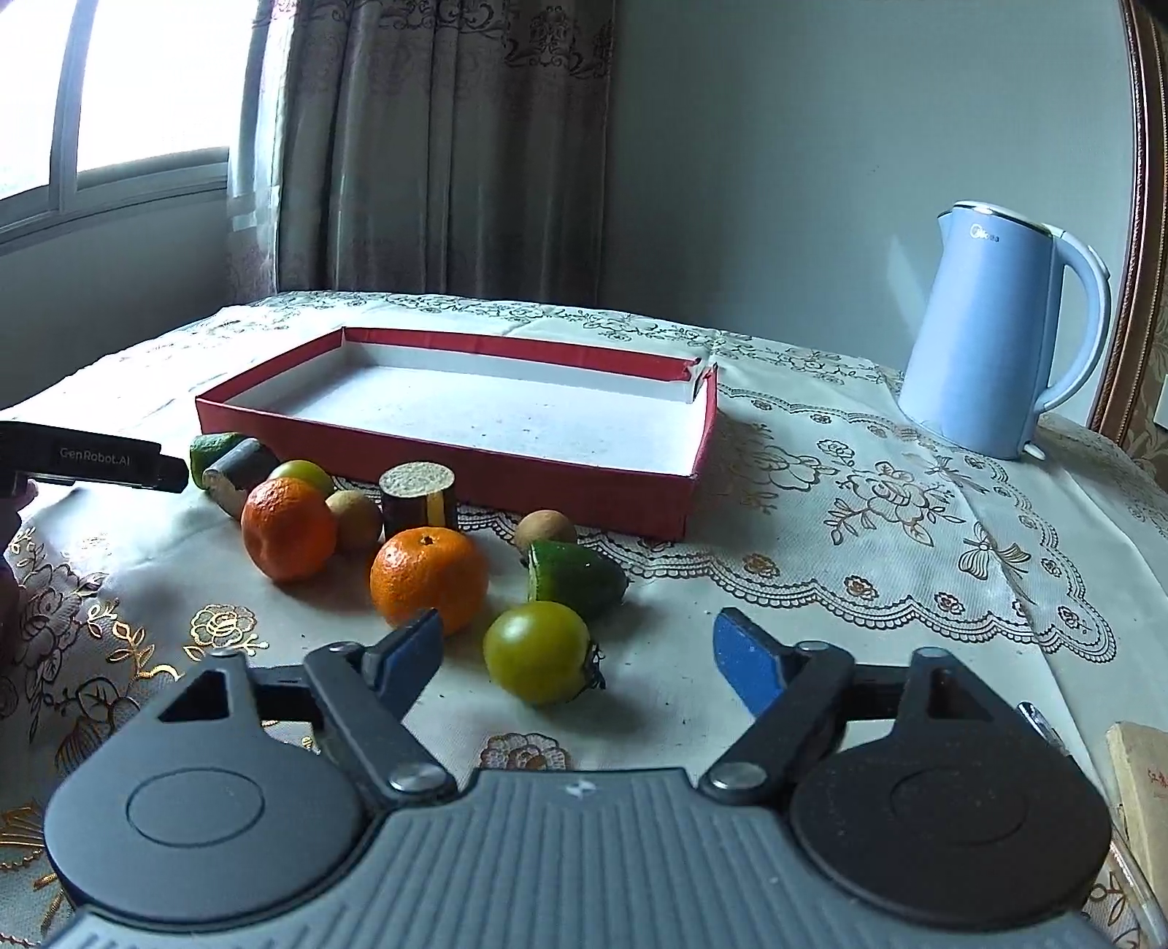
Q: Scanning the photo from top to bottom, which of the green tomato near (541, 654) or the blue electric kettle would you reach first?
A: The blue electric kettle
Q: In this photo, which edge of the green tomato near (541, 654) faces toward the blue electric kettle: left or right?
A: Right
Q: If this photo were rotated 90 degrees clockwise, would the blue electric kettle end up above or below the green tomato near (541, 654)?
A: Below
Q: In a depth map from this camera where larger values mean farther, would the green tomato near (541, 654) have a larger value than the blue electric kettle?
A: No
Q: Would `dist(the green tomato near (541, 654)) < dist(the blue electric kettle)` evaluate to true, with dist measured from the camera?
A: Yes
